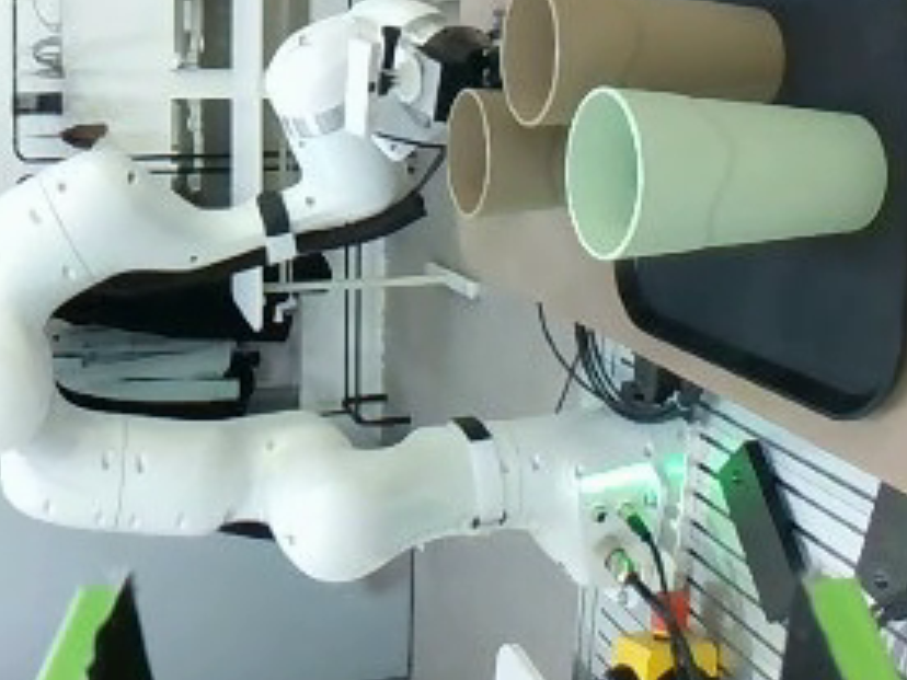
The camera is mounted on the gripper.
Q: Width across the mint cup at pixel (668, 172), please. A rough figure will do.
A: 72 millimeters
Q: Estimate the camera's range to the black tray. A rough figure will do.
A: 680 millimeters
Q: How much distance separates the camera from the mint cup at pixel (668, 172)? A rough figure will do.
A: 549 millimeters
